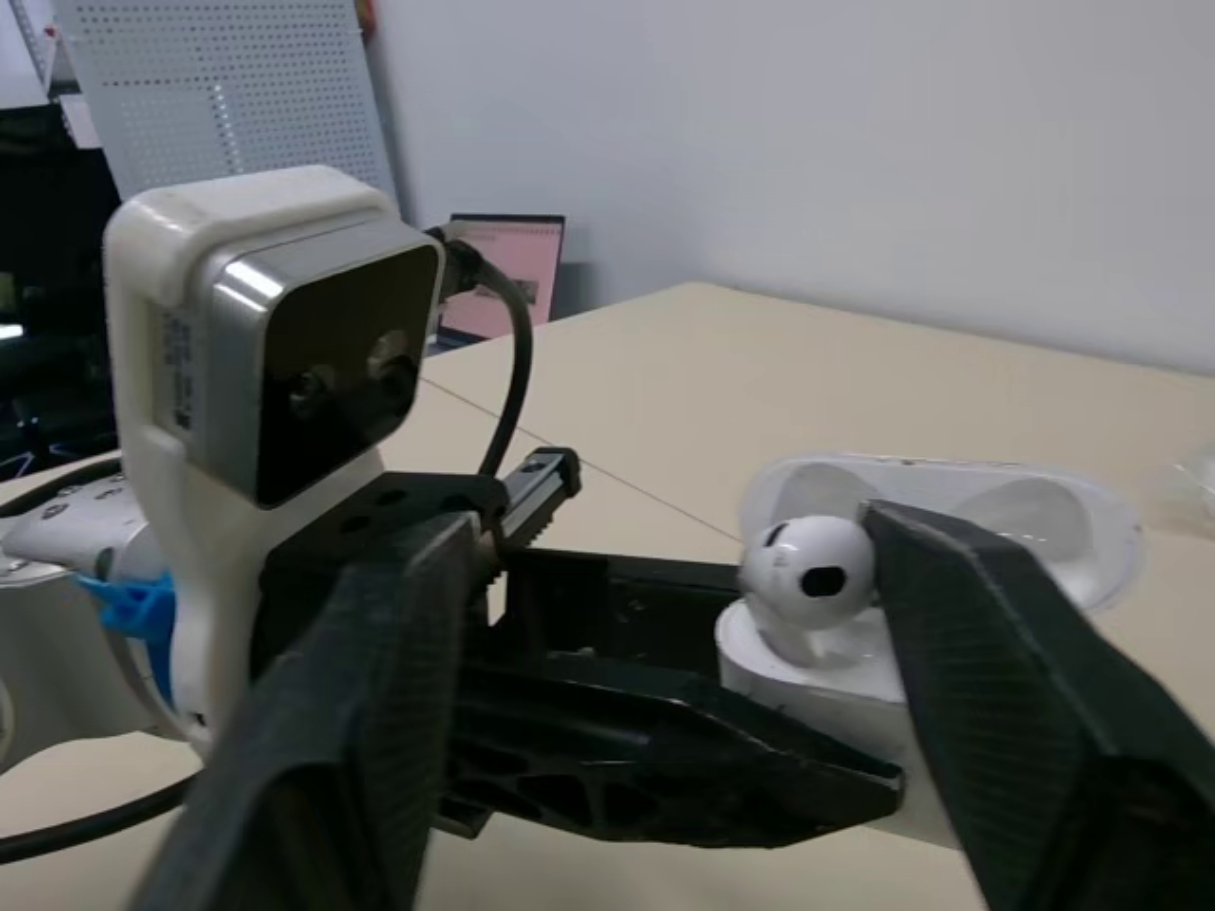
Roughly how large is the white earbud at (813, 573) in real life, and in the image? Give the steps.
Real size ≈ 1.9 cm
Opposite edges: (760, 627), (859, 527)
Size in pixels = √((859 - 760)² + (627 - 527)²) = 141 px
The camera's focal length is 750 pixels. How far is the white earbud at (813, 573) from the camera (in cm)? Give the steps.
Distance from the camera = focal length × real size / size in pixels = 750 × 1.9 / 141 = 10.1 cm
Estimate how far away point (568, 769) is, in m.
0.10
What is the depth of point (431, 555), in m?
0.09
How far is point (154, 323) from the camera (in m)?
0.11
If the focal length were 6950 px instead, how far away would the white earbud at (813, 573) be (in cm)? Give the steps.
Distance from the camera = focal length × real size / size in pixels = 6950 × 1.9 / 141 = 93.7 cm
